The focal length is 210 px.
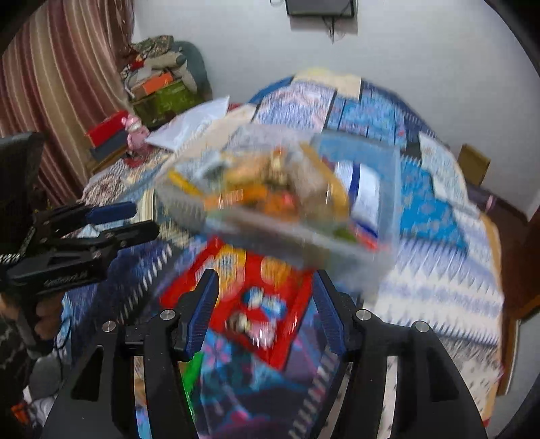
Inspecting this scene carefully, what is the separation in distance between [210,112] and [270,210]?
2.865 ft

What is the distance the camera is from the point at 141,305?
0.601ft

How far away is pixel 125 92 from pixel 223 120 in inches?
60.09

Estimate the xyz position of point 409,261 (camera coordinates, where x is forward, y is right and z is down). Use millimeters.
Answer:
(183, 157, 41)

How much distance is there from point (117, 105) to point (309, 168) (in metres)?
1.86

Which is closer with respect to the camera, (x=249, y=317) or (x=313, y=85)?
(x=249, y=317)

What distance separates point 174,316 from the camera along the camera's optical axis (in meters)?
0.07

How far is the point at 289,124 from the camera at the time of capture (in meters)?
0.44

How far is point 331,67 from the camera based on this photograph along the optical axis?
3.193 feet

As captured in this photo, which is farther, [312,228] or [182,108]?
[182,108]

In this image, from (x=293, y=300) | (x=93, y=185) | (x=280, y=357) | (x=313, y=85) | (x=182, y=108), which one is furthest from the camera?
(x=182, y=108)

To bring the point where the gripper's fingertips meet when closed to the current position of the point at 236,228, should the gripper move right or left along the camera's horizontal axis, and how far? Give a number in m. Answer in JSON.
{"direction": "left", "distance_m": 0.025}

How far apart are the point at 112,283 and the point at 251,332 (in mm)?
192

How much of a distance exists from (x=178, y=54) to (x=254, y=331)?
178.2 centimetres

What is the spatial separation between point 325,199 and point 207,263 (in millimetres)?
120

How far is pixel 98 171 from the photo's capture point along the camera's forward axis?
32.25 inches

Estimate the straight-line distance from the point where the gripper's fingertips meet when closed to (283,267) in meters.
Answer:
0.05

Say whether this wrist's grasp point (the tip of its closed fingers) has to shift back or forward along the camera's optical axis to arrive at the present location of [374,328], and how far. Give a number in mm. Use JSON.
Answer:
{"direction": "back", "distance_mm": 68}

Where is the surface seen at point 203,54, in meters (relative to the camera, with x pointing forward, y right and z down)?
(1.198, -0.478, -1.339)

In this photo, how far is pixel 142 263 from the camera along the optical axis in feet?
0.72

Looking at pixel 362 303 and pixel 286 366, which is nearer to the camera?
pixel 286 366

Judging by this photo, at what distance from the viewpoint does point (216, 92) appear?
1.45m

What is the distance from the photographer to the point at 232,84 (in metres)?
1.35

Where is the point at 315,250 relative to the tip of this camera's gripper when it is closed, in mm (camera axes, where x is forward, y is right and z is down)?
(21, 37, -18)

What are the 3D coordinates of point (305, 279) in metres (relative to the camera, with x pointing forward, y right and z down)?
(0.170, 0.035, 0.046)

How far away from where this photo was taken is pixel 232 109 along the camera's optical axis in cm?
84.4

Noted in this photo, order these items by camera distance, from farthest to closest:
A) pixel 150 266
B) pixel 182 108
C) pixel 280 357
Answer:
pixel 182 108 > pixel 150 266 > pixel 280 357
